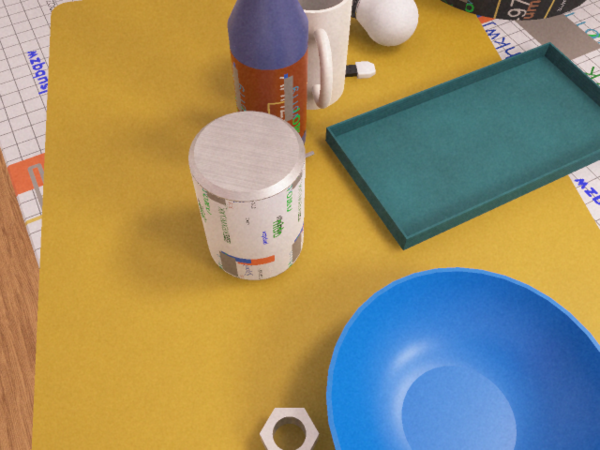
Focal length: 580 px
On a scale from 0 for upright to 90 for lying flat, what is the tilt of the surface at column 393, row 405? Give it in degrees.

82°

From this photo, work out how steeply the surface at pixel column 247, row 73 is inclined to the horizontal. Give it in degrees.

90°

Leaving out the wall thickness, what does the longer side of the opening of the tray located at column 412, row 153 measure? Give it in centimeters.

24 centimetres

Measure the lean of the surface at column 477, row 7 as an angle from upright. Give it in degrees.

4°

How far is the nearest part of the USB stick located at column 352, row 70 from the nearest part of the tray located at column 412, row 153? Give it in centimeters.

5 centimetres

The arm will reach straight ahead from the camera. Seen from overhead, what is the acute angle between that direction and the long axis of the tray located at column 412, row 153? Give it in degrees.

62°

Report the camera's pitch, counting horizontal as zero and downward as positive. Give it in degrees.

57°

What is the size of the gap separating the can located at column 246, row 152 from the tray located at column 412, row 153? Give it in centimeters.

6 centimetres

